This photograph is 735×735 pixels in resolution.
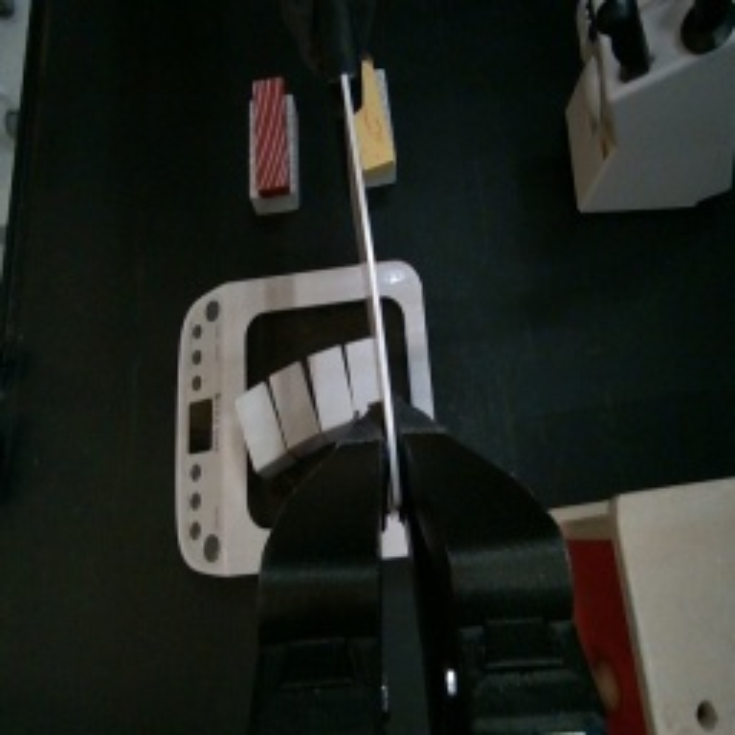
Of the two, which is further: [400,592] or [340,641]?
[400,592]

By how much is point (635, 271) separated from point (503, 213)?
4.32 inches

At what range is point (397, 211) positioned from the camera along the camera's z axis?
0.383 metres

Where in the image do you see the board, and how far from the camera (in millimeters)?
[216, 432], 324 millimeters

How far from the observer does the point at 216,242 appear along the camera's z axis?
1.270ft

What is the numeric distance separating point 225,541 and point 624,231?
14.10 inches

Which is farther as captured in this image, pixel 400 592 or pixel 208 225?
pixel 208 225

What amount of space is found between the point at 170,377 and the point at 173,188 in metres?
0.134

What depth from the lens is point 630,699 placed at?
22.4 cm

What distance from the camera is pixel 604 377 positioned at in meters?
0.342

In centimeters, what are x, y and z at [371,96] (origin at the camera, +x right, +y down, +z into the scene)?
(0.3, -17.4, 37.1)

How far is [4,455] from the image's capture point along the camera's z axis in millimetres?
358

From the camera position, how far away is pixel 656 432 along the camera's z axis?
332 millimetres

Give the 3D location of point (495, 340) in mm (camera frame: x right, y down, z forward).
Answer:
(100, -22, 354)

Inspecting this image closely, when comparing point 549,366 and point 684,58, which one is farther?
point 549,366

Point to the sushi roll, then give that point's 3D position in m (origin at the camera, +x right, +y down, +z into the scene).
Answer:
(302, 403), at (-0.041, 0.012, 0.284)

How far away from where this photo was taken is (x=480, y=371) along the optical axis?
1.145 ft

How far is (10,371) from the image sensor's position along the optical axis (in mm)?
373

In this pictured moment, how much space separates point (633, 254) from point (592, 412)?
0.353 feet
